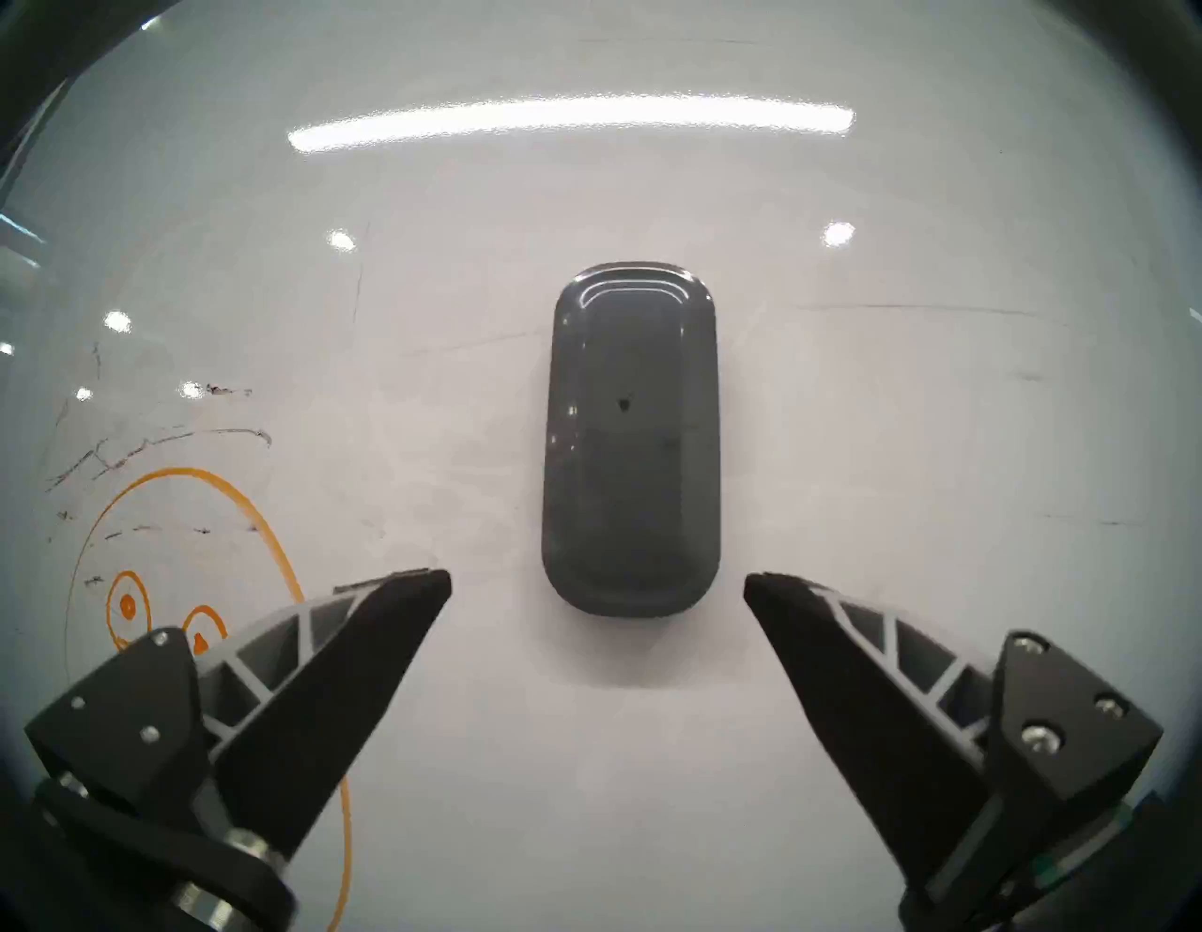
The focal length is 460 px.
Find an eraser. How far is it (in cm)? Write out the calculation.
Location: (630, 441)
Edge pixels: (630, 262), (630, 617)
Apparent size = 617 − 262 = 355 px
Physical size ≈ 12.5 cm
Distance = focal length × physical size ÷ apparent size = 460 × 12.5 ÷ 355 = 16.2 cm
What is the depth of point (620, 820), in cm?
15.0
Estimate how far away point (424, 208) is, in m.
0.21
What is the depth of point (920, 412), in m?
0.17
